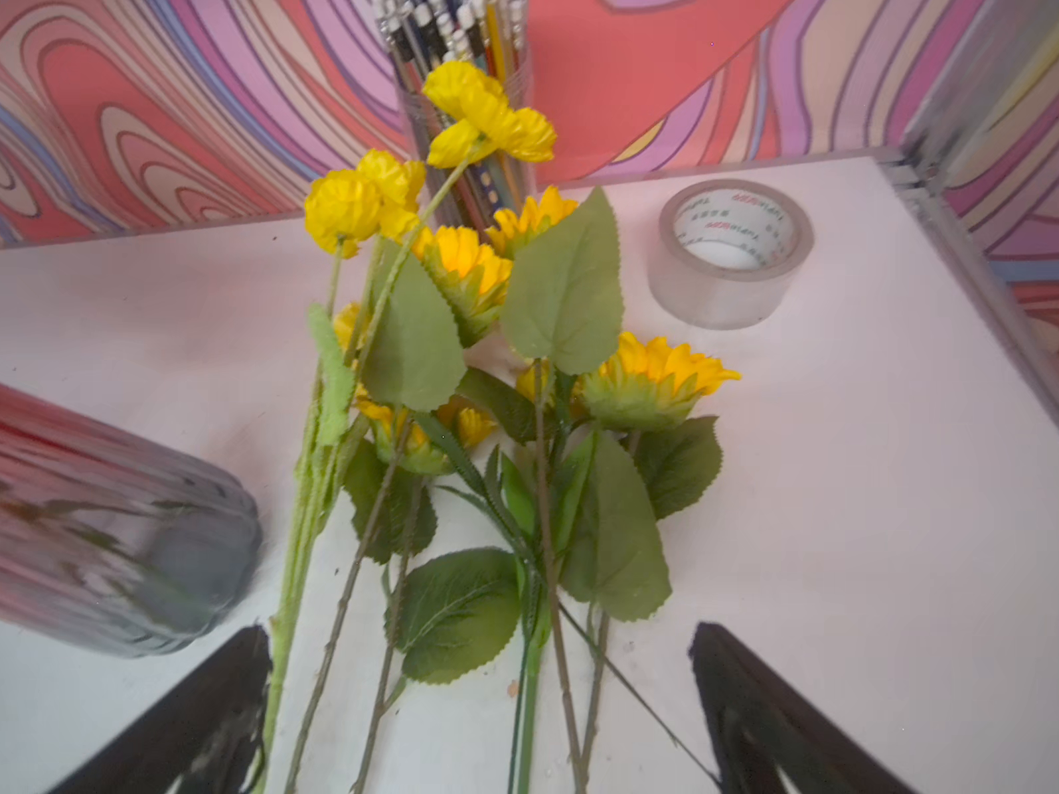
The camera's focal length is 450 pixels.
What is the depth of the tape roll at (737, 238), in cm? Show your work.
Physical span ≈ 11.1 cm
Edge pixels: (712, 328), (749, 181)
Span in pixels = √((749 − 712)² + (328 − 181)²) = 152 px
Depth = focal length × physical span ÷ span in pixels = 450 × 11.1 ÷ 152 = 32.9 cm
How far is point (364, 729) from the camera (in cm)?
23.5
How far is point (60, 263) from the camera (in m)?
0.487
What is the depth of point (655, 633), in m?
0.239
